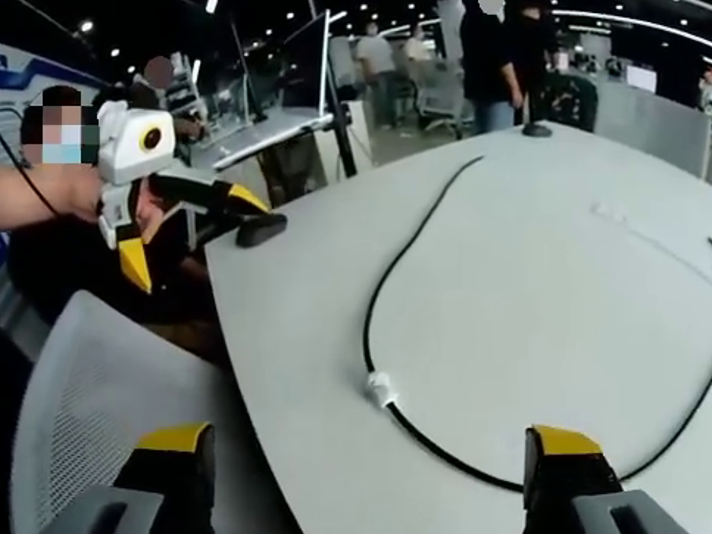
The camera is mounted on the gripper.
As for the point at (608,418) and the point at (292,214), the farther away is the point at (292,214).
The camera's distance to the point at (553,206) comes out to 44.3 cm.
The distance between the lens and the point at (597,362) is 21.7 cm.
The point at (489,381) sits 23.8 cm from the camera.
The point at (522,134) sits 79.6 cm from the camera.
